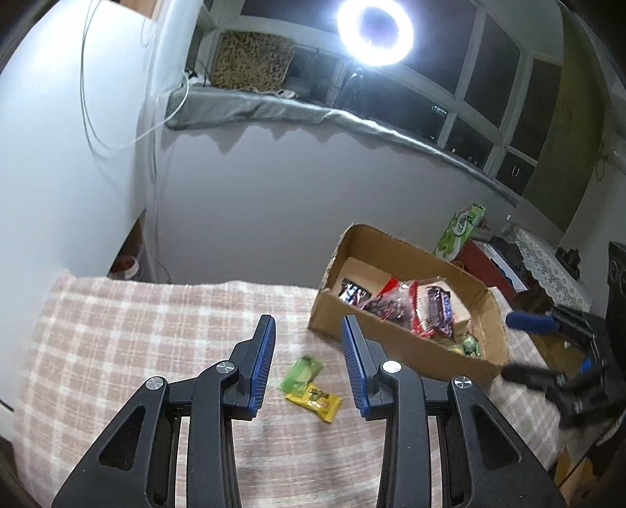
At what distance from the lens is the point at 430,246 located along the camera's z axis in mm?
942

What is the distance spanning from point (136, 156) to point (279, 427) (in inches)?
24.21

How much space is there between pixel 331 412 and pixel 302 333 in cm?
9.2

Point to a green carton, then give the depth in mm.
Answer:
[462,231], 826 mm

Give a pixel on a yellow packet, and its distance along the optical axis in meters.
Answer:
(315,402), 0.186 meters

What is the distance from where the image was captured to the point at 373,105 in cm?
118.6

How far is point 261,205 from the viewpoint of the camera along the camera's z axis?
65.7cm

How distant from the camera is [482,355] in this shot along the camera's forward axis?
0.253m

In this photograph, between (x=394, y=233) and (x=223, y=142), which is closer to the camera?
(x=223, y=142)

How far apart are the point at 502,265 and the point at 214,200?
1096 millimetres

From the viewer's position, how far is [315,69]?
92.0 cm

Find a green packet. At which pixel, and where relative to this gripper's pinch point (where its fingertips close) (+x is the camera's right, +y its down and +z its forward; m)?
(301, 372), offset (-0.007, 0.071, 0.079)

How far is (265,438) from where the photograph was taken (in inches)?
6.16

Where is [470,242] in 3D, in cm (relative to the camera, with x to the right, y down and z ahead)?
(63.3, -7.1, 79.0)

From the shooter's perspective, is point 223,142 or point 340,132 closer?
point 223,142

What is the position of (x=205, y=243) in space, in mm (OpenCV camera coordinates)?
(-315, -52, 692)

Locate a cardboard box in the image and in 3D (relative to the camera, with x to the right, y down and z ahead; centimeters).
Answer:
(395, 344), at (8.7, 8.5, 22.1)

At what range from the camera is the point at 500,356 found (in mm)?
214

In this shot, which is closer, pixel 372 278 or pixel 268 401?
pixel 268 401

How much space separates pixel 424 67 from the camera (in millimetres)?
1036

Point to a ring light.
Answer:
[375,31]

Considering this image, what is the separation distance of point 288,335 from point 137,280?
599 millimetres

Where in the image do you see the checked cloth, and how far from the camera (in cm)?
(117, 332), 18.0 cm
